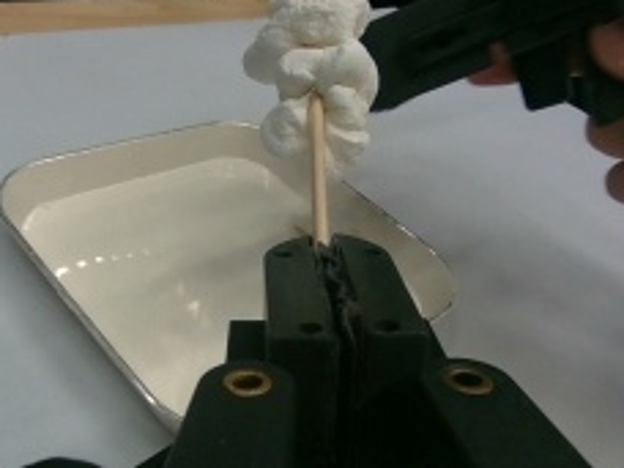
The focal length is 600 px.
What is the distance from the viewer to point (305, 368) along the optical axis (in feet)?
0.257

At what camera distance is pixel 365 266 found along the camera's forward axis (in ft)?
0.323

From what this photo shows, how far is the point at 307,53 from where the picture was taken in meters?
0.164

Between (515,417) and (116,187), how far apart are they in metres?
0.234

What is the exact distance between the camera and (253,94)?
0.384 m

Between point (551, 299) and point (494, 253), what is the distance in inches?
1.45

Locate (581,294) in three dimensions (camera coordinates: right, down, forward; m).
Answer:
(0.137, 0.031, 0.313)

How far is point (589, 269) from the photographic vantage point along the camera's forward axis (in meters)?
0.335

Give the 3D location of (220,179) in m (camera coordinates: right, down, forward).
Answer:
(-0.046, -0.027, 0.298)

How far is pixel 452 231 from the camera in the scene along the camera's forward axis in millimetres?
326

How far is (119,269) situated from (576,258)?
0.248 m

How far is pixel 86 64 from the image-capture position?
13.98 inches

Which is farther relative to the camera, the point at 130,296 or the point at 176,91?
the point at 176,91

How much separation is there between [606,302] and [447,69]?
196mm

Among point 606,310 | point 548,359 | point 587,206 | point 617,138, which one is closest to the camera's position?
point 617,138

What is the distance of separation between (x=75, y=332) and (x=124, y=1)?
0.376 metres

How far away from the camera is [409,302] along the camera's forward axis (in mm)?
87

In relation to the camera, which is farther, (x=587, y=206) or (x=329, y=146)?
(x=587, y=206)

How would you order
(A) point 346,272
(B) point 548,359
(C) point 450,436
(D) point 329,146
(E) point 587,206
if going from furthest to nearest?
(E) point 587,206 > (B) point 548,359 > (D) point 329,146 > (A) point 346,272 > (C) point 450,436

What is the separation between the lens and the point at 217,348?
212 millimetres

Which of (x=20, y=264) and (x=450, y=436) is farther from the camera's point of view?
(x=20, y=264)

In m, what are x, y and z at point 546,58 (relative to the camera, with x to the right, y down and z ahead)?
(0.073, -0.055, 0.196)

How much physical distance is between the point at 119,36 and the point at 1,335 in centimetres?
26.4
